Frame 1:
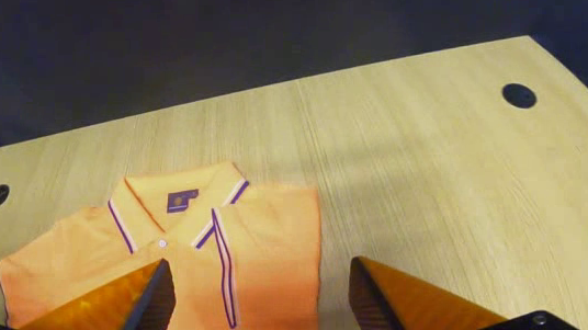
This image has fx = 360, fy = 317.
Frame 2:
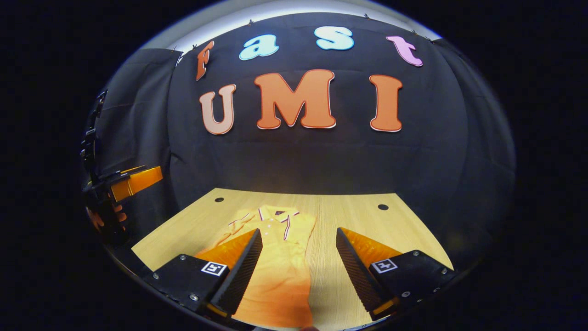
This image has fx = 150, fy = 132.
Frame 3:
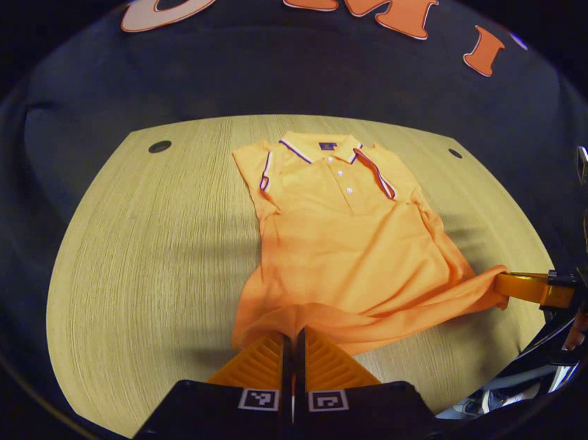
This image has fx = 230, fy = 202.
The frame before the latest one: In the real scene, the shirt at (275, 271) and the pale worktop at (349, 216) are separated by 355 mm, point to point.
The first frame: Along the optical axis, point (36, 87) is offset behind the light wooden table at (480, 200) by 104 mm.
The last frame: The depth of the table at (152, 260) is 226 mm.
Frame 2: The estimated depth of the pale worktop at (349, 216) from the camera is 508 mm.
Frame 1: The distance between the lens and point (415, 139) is 386 mm.
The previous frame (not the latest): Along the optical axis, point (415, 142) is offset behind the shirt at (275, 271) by 230 mm.
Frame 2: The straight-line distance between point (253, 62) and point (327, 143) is 593 mm.
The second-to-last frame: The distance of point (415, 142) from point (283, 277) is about 768 mm.
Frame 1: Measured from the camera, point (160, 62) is 425 mm away.
